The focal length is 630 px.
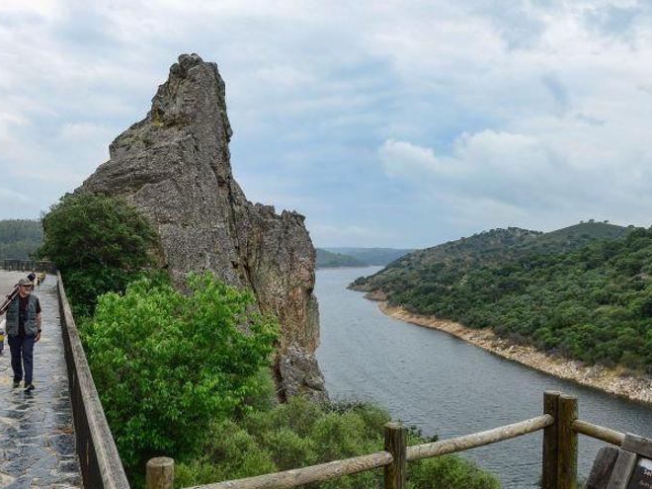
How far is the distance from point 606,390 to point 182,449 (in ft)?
160

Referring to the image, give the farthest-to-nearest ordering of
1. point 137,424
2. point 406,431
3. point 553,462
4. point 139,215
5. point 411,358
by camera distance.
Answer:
point 411,358 → point 139,215 → point 137,424 → point 553,462 → point 406,431

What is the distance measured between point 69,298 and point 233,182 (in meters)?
21.7

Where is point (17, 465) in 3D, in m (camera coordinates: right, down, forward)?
(-4.37, 3.13, 8.72)

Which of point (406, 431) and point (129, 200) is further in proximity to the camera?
point (129, 200)

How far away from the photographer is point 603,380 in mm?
58748

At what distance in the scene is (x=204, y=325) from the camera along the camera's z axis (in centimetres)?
1892

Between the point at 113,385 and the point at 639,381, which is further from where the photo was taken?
the point at 639,381

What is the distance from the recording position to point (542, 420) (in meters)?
6.90

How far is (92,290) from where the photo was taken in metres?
29.3

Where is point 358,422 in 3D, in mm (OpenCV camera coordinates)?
(1487, 8337, 29568)

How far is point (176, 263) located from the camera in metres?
35.6

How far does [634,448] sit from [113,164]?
37219 mm

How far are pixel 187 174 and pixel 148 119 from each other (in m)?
9.81

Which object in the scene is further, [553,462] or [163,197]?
[163,197]

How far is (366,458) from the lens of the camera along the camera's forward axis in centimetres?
568

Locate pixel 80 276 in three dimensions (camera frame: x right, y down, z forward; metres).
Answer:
(-11.79, 1.51, 29.71)

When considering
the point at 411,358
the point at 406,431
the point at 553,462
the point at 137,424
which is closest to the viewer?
the point at 406,431

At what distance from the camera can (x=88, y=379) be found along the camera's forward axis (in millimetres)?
8240

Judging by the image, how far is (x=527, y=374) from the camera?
63379 millimetres

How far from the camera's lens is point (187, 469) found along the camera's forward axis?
17.1 metres

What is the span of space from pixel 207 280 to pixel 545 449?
14.5 metres

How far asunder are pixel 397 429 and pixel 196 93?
4128 cm
